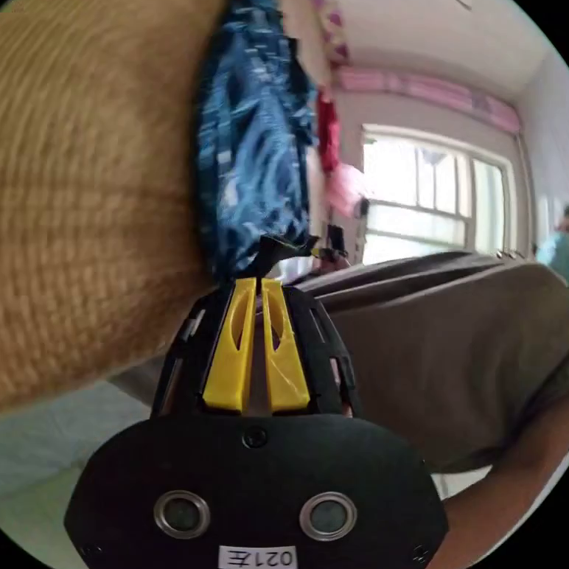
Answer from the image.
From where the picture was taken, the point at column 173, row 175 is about 14.6 cm away.
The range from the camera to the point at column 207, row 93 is 14.2 cm.
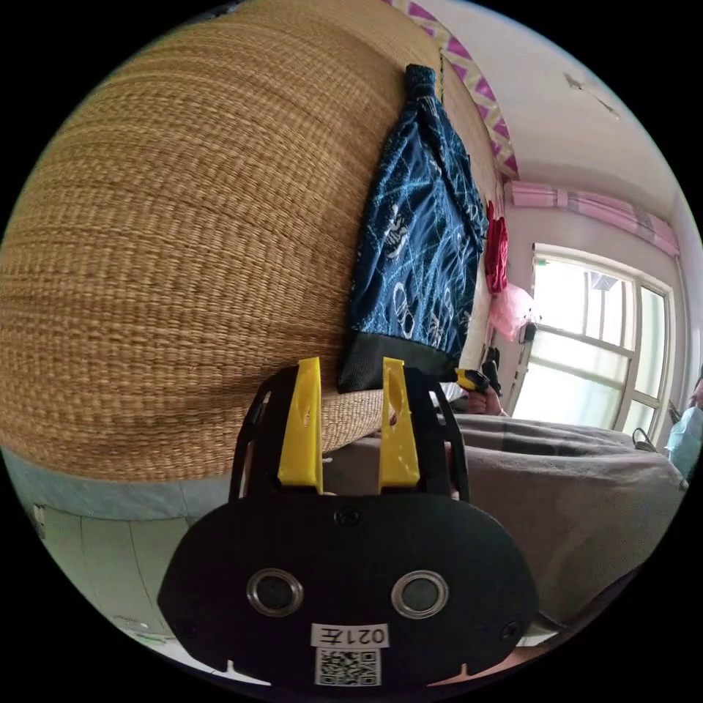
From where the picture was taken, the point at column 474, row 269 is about 50.5 cm away.
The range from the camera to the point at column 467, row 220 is 42.0 cm.
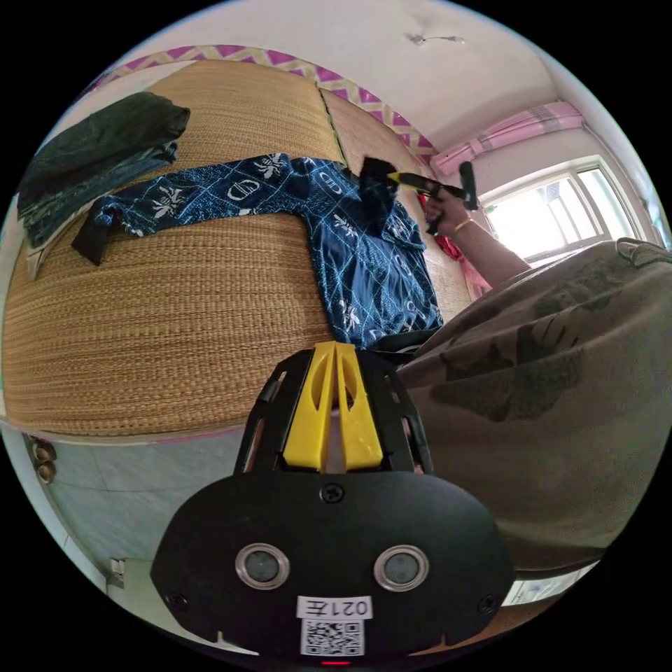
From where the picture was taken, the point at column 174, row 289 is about 22.9 cm away.
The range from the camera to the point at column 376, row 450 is 6.3 cm.
